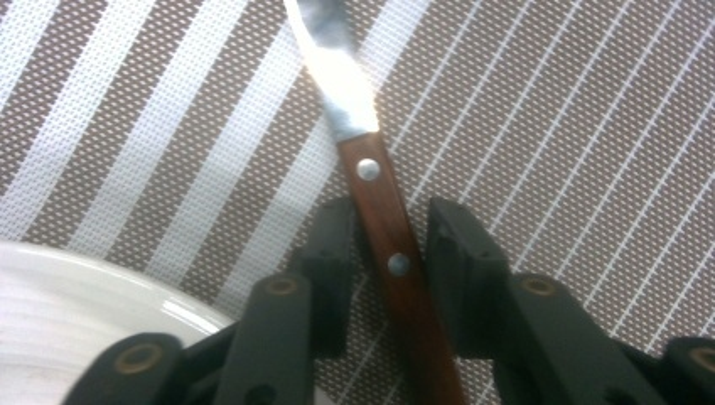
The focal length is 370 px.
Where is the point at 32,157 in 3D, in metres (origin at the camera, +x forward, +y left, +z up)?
(0.109, 0.097, 0.013)

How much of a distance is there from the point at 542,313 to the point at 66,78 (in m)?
0.138

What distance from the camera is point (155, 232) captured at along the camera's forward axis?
11.2cm

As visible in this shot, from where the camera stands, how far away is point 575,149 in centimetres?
11.5

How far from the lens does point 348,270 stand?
2.96 inches

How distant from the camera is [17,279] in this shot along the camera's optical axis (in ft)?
0.266

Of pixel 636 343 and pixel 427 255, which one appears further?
pixel 636 343

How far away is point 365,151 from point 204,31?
61mm

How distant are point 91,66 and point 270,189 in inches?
2.51

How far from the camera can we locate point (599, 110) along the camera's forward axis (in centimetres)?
11.4

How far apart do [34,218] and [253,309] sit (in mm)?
95

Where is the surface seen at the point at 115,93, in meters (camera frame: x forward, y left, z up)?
(0.109, 0.072, 0.032)

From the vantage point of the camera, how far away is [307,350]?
54 mm

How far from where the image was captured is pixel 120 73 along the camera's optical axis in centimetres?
10.8

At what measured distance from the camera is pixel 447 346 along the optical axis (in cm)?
9.4
